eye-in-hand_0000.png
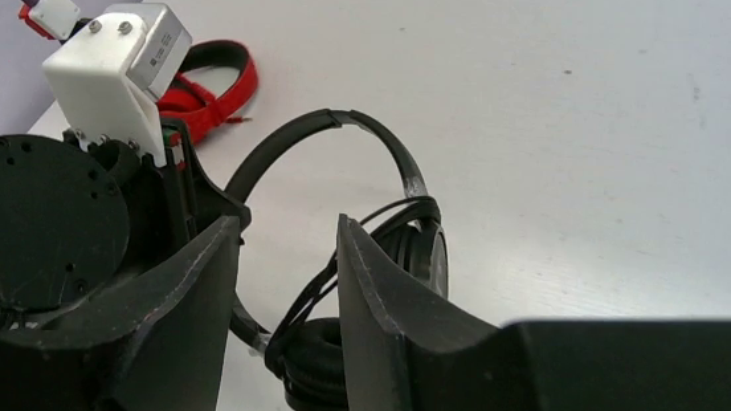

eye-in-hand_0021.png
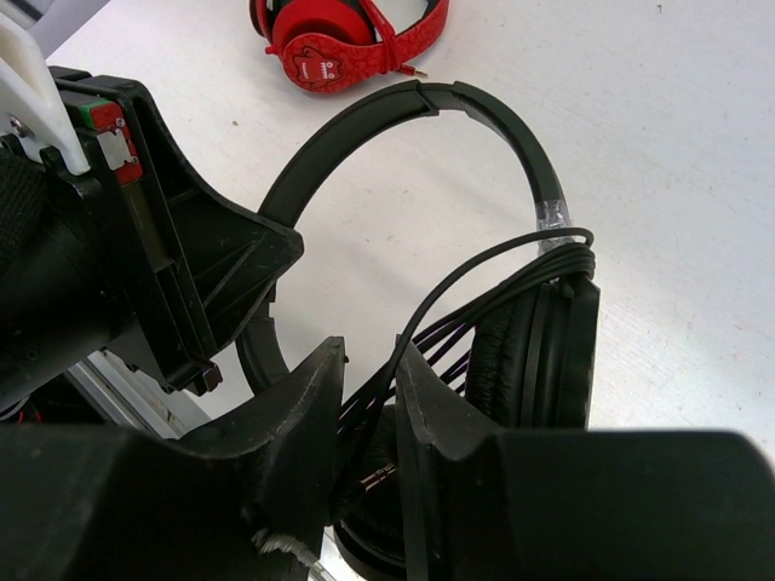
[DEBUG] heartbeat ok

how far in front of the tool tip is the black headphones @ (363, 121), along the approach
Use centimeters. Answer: 10.4 cm along the approach axis.
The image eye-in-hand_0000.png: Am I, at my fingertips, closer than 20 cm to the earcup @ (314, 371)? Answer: yes
